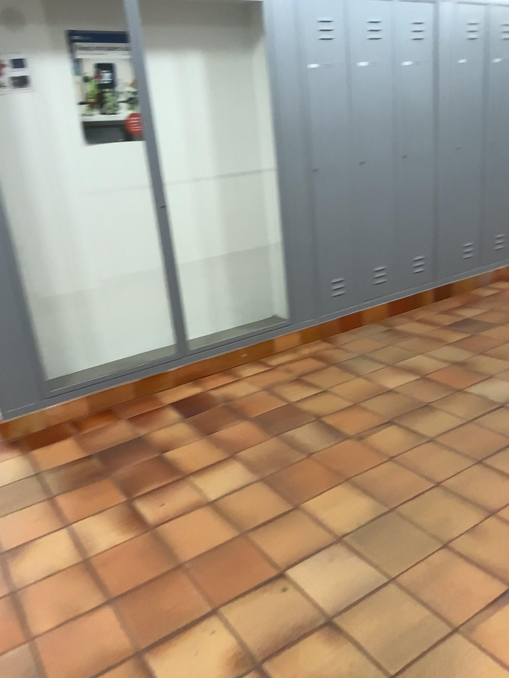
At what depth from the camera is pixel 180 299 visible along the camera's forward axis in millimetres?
3684

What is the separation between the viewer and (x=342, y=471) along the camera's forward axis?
7.79ft

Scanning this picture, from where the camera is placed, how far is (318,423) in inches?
110

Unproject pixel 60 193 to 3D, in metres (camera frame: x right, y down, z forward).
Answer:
(-1.11, -0.80, 3.23)

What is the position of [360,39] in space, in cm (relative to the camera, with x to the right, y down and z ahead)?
(69, -188, 362)

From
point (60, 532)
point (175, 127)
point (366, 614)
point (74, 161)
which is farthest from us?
point (175, 127)

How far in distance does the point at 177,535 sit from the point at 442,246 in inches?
133

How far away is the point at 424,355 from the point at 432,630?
2.09 metres

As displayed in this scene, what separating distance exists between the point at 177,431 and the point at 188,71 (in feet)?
7.27

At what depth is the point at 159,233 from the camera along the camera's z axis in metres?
3.58

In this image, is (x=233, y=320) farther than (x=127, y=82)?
Yes

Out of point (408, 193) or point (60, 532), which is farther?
point (408, 193)

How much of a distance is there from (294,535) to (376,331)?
2191 mm

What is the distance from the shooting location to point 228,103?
3662mm

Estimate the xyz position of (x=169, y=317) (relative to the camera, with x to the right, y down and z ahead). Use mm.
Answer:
(-538, -88, 3611)

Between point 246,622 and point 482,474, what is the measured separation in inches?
45.1

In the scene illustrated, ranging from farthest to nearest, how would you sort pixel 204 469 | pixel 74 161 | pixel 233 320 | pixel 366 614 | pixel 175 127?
pixel 233 320
pixel 175 127
pixel 74 161
pixel 204 469
pixel 366 614

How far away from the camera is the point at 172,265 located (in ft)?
11.7

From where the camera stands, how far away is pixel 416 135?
13.6 feet

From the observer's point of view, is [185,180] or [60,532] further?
[185,180]

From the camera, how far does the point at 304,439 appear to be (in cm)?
266

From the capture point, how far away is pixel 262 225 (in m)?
3.99

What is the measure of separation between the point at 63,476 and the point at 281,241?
1.99 m
